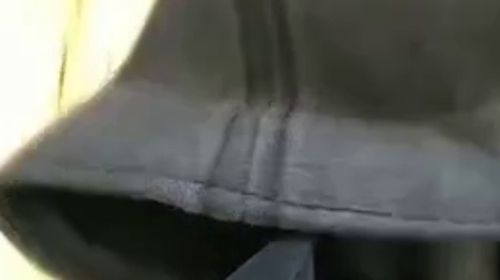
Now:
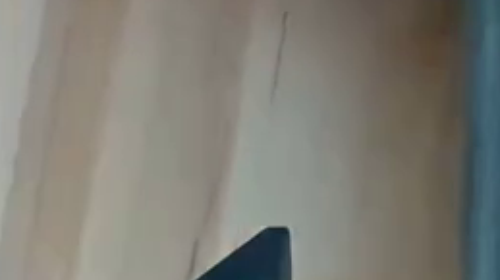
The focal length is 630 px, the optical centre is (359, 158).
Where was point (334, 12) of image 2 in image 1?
out of view
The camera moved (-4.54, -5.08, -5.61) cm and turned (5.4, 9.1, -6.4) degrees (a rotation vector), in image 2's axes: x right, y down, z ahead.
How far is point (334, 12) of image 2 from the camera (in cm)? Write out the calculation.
In image 1: out of view, so can't triangulate
Depth by eye ~ 22.6 cm
